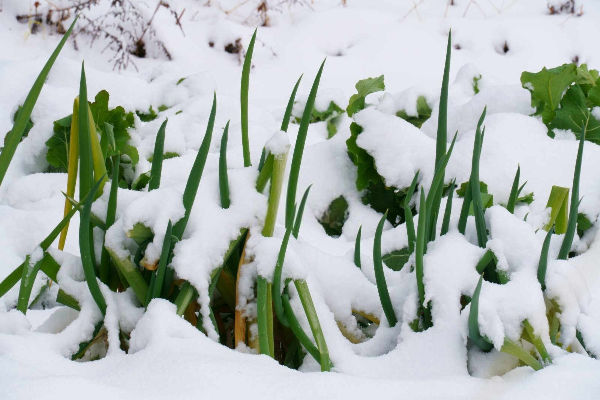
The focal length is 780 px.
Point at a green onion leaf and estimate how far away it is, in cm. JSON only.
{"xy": [300, 151], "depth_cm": 105.2}
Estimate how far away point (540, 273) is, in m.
1.070
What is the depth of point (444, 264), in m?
1.095
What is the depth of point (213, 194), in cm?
112.5
